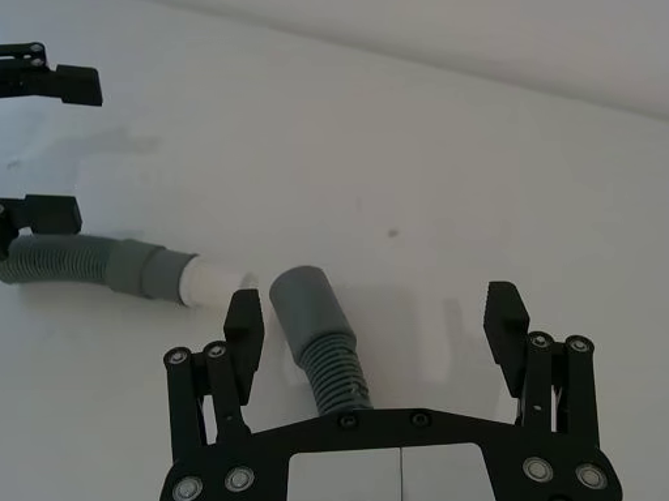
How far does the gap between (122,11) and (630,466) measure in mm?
501

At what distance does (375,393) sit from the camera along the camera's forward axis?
8.75 inches

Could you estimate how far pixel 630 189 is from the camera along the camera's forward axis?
0.918ft

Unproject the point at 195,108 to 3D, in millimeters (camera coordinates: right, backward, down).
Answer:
(-95, -354, -97)

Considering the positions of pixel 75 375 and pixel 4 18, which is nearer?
pixel 75 375

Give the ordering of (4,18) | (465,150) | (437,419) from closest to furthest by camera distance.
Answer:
(437,419), (465,150), (4,18)

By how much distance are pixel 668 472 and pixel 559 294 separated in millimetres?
86

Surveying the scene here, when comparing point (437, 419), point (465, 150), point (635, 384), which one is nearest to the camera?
point (437, 419)

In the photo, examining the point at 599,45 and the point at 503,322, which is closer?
the point at 503,322

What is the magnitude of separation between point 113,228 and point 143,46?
19.9 centimetres

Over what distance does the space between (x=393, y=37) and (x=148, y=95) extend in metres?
0.188

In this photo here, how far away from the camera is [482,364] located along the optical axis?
22.4 centimetres

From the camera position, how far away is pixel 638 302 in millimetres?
239

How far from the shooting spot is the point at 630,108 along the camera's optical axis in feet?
1.132

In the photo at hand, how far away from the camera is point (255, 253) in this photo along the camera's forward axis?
27.2 cm

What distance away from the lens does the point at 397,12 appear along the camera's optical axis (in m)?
0.378

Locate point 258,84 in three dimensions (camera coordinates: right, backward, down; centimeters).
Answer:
(-5.4, -36.8, -11.9)

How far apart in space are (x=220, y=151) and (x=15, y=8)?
0.317m

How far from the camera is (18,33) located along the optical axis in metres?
0.450

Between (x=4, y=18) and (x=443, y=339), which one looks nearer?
(x=443, y=339)

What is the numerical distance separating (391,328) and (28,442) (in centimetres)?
16.3

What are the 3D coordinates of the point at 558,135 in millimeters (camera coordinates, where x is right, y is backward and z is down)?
(138, -311, -72)

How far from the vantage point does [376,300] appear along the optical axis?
249 mm
